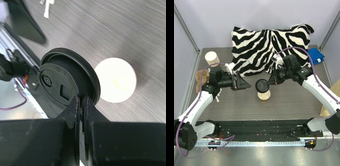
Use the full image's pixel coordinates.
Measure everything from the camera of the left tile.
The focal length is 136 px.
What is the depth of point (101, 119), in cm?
8.3
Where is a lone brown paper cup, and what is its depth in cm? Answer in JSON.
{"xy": [116, 80], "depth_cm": 35.9}
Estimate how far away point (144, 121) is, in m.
0.329
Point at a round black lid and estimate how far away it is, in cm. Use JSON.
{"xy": [63, 81], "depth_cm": 15.1}
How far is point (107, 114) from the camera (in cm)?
38.1
